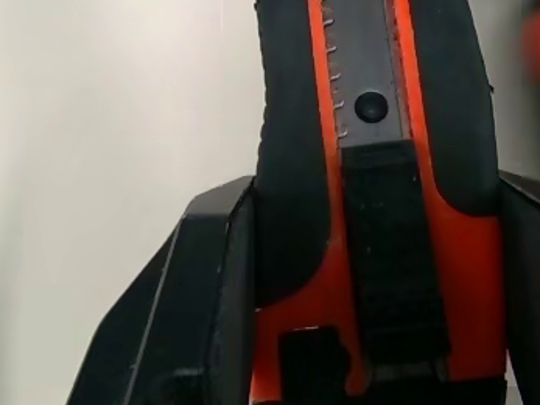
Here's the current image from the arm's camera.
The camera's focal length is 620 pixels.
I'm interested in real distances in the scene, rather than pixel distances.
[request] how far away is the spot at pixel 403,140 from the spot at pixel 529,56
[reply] About 9.9 centimetres.
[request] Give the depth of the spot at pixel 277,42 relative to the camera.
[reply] About 9.7 centimetres.
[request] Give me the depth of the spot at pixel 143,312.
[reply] About 6.9 centimetres.
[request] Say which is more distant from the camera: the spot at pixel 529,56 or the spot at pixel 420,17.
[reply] The spot at pixel 529,56.
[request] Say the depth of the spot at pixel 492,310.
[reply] About 8.6 centimetres.
